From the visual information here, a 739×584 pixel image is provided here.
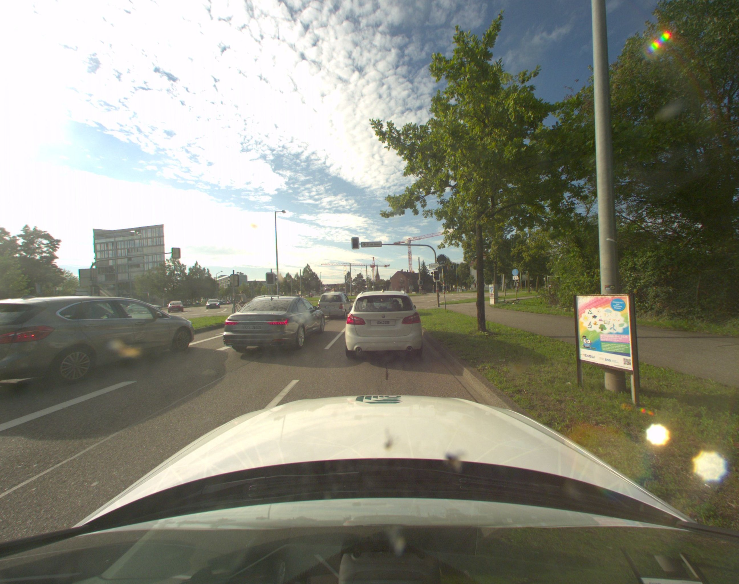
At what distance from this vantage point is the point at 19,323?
175 inches

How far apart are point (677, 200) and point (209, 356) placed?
12563mm

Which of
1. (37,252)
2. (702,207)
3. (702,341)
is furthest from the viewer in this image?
(37,252)

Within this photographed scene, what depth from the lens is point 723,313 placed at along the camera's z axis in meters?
6.55

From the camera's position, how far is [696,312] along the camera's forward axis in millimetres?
7054

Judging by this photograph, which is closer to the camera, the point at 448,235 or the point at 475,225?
the point at 475,225

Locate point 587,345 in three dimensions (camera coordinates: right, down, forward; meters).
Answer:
(2.73, 0.70, 3.55)

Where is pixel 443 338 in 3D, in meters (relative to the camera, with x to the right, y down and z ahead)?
(1.90, 1.32, 7.65)

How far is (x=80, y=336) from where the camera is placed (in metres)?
5.01

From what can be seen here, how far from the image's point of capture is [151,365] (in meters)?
6.06

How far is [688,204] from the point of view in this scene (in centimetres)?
716

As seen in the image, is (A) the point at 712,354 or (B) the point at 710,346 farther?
(B) the point at 710,346

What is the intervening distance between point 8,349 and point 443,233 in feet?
34.7

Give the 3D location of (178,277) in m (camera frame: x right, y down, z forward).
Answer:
(-48.02, -3.13, 67.65)

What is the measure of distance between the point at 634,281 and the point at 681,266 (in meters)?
1.46

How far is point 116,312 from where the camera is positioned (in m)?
6.02

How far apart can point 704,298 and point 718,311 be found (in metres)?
0.42

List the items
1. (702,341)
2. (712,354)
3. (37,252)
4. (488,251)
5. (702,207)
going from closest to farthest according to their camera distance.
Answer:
(712,354) → (702,341) → (702,207) → (488,251) → (37,252)

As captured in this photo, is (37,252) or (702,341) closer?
(702,341)

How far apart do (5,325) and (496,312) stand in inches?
622

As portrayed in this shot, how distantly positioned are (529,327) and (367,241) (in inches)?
660

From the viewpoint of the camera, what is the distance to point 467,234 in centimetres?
1007

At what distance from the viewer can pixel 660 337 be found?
20.5 ft
